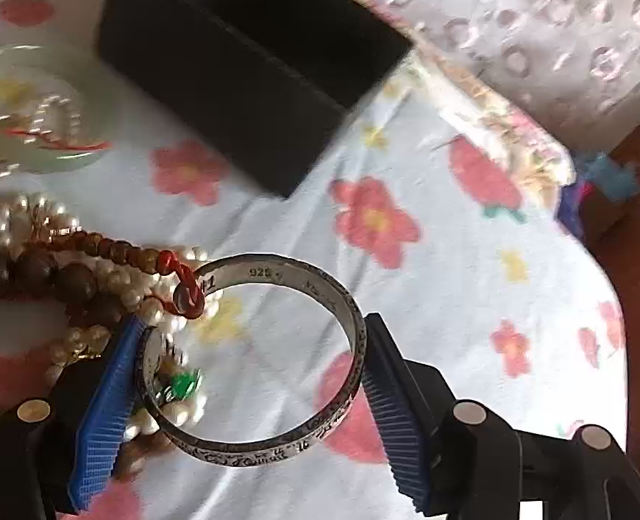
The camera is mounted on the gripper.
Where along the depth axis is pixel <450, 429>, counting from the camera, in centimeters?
It's roughly 7.9 centimetres from the lens.
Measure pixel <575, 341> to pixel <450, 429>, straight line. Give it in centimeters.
Just about 25.4 centimetres.
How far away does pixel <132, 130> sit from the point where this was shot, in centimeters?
Depth: 18.1 centimetres.
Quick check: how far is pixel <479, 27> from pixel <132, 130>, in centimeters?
Around 198.6 centimetres.
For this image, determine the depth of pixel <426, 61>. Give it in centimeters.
I'd estimate 111.8 centimetres.
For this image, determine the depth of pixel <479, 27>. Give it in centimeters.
Depth: 172.9 centimetres.
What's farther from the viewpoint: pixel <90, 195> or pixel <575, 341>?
Pixel <575, 341>, by depth.
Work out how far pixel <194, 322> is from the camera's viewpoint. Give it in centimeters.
Close to 15.4 centimetres.
